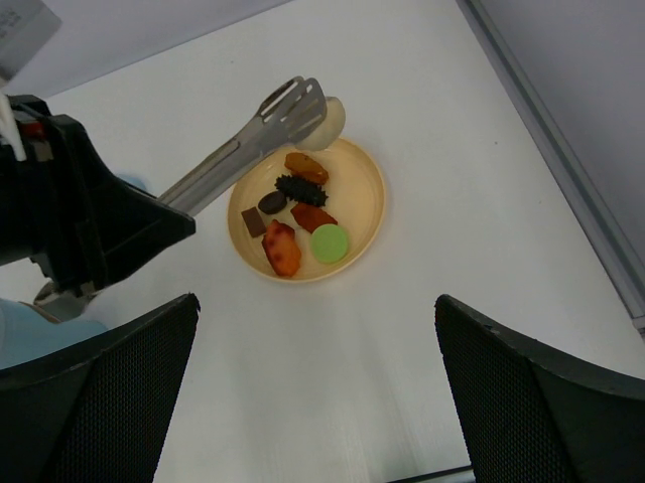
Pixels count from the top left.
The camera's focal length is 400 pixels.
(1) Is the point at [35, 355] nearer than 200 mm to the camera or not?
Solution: no
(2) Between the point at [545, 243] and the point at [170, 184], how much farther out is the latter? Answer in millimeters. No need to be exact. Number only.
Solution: 154
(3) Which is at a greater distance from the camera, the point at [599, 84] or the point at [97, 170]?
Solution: point at [599, 84]
